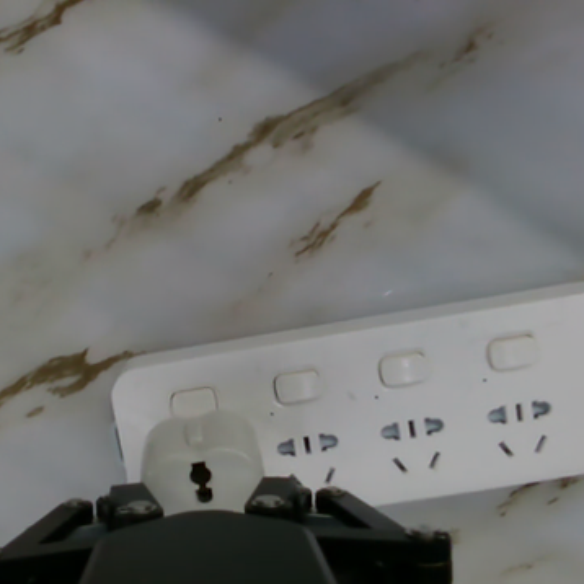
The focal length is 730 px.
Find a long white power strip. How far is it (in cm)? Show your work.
Location: (475, 395)
Edges: (367, 318), (397, 501)
Apparent size = √((397 - 367)² + (501 - 318)²) = 185 px
Real size ≈ 7.6 cm
Depth = focal length × real size / apparent size = 730 × 7.6 / 185 = 30.0 cm
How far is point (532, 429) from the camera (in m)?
0.292
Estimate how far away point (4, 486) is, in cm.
33.4
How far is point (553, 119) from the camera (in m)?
0.304
